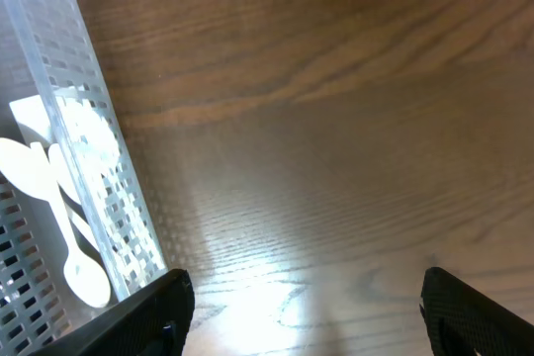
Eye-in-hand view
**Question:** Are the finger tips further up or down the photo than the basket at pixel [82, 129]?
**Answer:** down

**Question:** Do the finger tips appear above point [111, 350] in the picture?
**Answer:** yes

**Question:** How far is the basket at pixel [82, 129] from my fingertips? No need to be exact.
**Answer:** 22 cm

